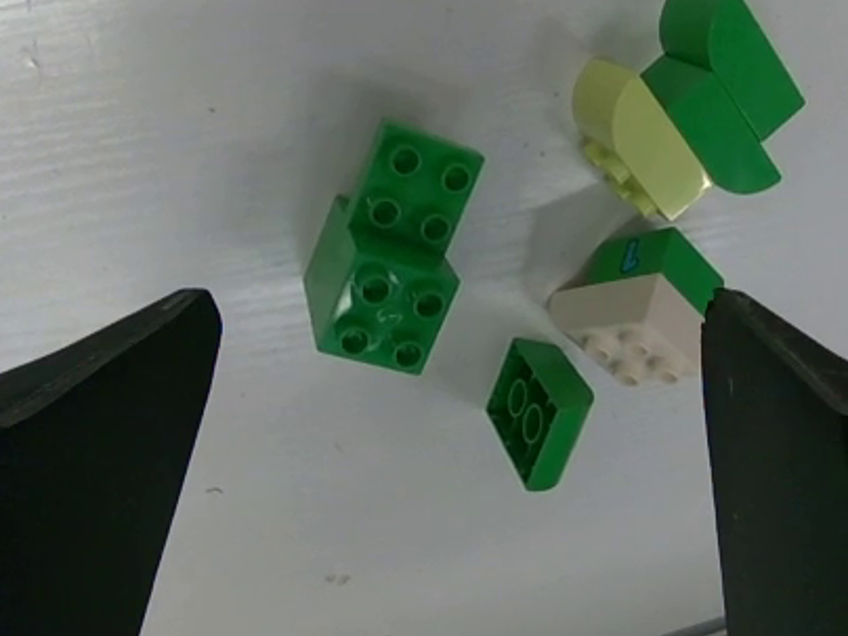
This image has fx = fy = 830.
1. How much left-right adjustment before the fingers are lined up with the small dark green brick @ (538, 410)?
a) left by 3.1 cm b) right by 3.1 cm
b)
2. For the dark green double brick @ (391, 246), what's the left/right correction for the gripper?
left by 1.5 cm
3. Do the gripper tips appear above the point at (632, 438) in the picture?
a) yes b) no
a)
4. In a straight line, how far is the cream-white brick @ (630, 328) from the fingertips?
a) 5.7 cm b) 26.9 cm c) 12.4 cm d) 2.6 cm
c)
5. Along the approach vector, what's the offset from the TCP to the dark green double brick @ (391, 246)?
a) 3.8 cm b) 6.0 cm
b)
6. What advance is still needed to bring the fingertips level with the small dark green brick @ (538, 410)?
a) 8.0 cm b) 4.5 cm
b)
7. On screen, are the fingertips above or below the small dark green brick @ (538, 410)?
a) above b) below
a)
